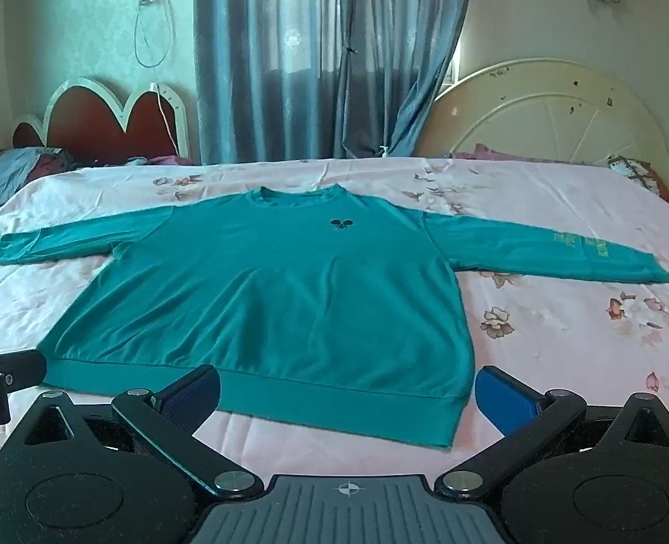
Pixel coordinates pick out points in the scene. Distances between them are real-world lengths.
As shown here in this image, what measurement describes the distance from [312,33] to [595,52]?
157.4 cm

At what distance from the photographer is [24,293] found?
1.508 ft

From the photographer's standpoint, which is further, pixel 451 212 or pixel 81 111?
pixel 81 111

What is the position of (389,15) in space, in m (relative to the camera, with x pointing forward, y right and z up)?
(1.579, 0.258, 1.254)

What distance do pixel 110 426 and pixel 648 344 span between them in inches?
19.88

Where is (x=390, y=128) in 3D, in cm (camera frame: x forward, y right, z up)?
(188.2, 28.5, 73.9)

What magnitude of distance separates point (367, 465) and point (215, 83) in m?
1.96

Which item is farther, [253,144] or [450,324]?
[253,144]

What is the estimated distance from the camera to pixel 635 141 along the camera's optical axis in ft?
5.79

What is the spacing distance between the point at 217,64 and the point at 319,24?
1.793 ft

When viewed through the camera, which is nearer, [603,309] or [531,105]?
[603,309]

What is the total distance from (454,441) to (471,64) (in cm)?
195.1

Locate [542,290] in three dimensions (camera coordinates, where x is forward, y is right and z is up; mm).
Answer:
(456, 272, -24)

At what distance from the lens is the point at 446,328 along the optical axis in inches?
15.64

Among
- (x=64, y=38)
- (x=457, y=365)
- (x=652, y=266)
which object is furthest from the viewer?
(x=64, y=38)

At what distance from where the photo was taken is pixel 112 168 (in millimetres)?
958

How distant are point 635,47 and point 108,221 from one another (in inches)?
105.24

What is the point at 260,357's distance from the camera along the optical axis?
36.7cm

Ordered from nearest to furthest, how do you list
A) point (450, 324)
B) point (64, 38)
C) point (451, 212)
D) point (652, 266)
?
point (450, 324)
point (652, 266)
point (451, 212)
point (64, 38)

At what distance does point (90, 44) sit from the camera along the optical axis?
1.64 metres

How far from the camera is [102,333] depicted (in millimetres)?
394

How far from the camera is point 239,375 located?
0.35 m

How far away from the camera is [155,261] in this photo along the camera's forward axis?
532 millimetres
